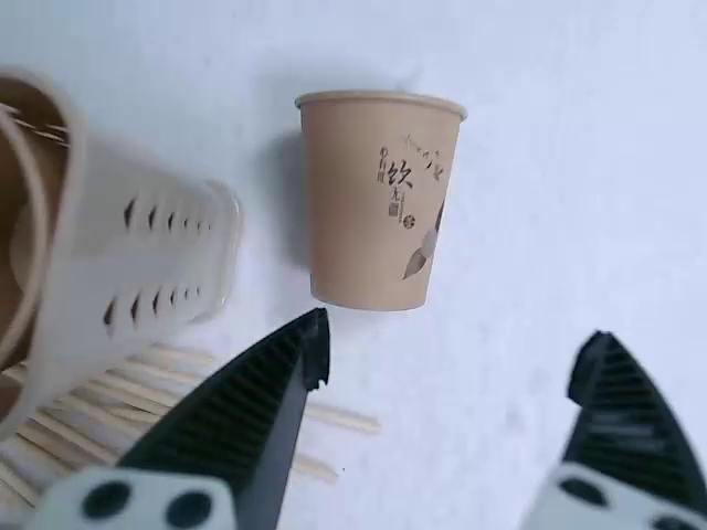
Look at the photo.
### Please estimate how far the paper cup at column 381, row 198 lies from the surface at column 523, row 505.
approximately 180mm

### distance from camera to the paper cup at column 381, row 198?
approximately 195mm

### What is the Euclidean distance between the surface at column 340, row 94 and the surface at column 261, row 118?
approximately 82mm

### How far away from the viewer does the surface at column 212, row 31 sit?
approximately 254mm

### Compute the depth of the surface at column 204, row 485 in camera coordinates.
approximately 74mm

